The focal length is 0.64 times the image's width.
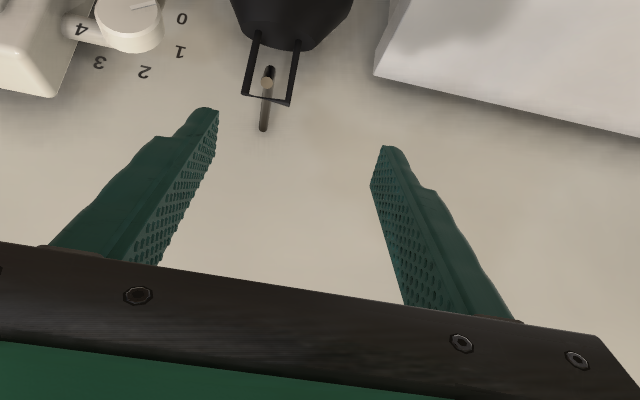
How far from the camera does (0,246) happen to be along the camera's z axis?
2.84 inches

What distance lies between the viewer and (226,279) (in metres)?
0.08

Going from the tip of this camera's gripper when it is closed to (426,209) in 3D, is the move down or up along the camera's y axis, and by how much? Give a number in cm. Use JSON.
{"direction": "down", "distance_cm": 2.8}

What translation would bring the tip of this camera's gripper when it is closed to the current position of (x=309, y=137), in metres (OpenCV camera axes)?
(0.001, -0.031, 0.164)

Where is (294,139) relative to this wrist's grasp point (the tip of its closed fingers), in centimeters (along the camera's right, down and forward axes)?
(-1.2, -2.9, 16.1)

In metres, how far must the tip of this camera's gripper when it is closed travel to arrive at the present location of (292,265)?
0.15

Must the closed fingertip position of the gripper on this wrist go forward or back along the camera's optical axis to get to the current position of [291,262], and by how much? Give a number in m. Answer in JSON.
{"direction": "forward", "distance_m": 0.126}

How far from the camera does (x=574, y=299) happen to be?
0.37 m

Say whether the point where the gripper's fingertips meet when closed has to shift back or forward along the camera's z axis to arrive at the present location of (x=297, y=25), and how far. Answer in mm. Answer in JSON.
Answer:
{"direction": "forward", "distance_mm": 108}

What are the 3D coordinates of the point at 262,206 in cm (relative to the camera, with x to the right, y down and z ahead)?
(-4.8, 0.5, 34.3)

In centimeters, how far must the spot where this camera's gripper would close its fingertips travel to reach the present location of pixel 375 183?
4.2

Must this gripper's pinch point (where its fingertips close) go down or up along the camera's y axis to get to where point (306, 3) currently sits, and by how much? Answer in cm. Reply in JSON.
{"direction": "up", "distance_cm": 12.4}

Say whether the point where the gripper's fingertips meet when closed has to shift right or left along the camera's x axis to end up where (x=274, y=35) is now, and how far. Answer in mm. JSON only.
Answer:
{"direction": "left", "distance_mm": 25}

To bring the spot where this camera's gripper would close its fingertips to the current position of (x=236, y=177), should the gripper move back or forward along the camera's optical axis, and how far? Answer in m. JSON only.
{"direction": "forward", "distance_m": 0.140}

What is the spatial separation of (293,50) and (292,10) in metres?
0.03

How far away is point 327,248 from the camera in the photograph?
1.122ft

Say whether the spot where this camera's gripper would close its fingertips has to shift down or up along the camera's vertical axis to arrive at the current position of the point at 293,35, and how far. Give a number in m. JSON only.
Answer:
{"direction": "up", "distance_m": 0.103}

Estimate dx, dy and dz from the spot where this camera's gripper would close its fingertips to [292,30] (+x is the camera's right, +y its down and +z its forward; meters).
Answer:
(-0.010, -0.105, 0.111)

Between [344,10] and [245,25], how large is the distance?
0.273 ft

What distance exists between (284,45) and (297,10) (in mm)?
31
